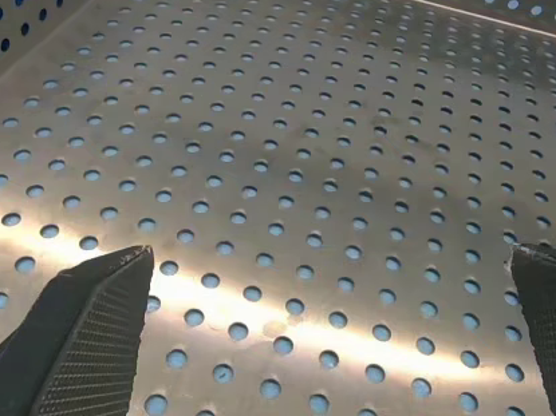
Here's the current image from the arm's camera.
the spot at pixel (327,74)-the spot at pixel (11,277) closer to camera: The spot at pixel (11,277).
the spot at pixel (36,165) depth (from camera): 246 millimeters.
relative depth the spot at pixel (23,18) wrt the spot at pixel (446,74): -65 millimeters.
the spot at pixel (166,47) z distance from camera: 325 millimeters.
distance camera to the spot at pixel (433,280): 238 millimeters.
